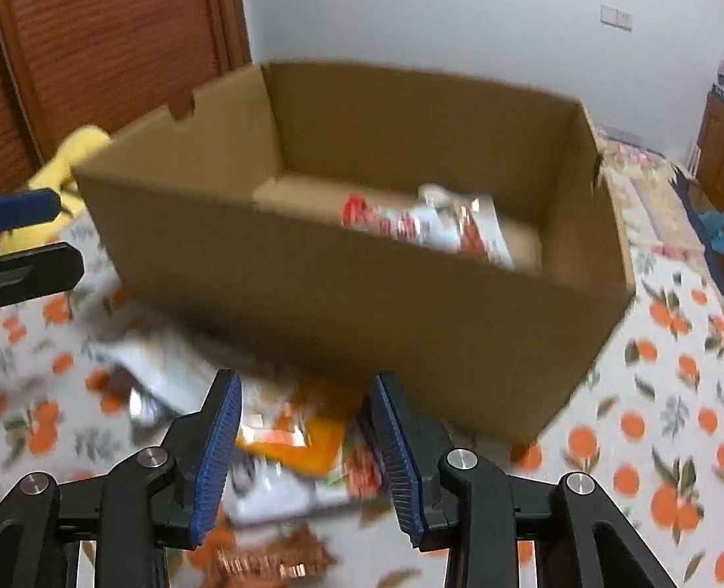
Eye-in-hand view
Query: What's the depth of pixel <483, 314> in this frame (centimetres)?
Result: 15.3cm from the camera.
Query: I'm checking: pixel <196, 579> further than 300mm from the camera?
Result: No.
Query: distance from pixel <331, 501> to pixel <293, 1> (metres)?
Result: ~2.279m
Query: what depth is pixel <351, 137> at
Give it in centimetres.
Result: I'd say 37.5cm.
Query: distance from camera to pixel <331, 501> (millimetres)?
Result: Depth: 174mm.
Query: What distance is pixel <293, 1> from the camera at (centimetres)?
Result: I'd estimate 172.8cm.
